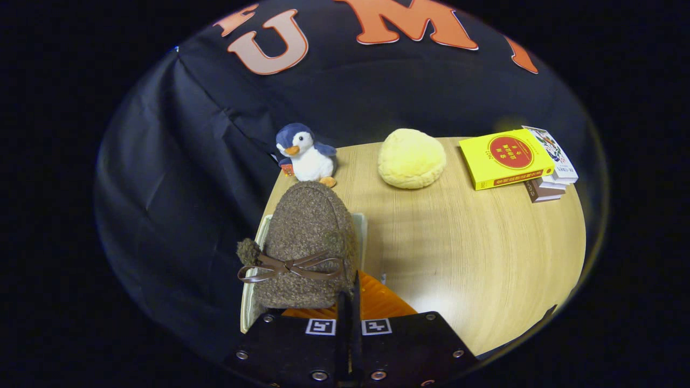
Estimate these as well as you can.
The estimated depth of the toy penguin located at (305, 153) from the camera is 45 centimeters.
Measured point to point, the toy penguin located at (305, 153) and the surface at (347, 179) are 16 centimeters apart.
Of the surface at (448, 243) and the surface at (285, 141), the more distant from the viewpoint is the surface at (285, 141).
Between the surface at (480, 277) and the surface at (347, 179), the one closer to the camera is the surface at (480, 277).
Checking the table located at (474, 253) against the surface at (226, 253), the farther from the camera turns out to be the surface at (226, 253).
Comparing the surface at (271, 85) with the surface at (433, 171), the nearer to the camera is the surface at (433, 171).
